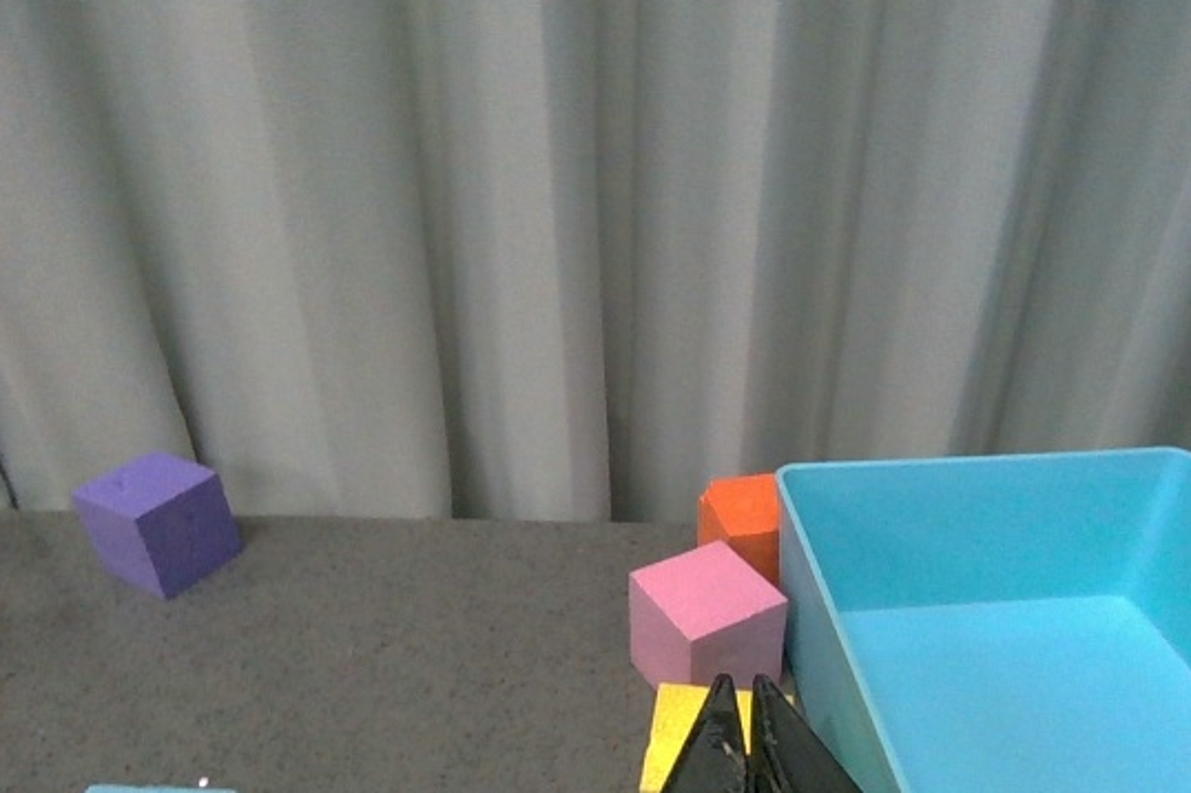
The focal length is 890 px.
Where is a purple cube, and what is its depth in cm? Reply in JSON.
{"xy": [156, 517], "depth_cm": 52.2}
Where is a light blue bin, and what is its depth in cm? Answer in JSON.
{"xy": [1076, 665], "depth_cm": 48.7}
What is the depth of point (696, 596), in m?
0.446
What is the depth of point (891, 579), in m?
0.520
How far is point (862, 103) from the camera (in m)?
0.528
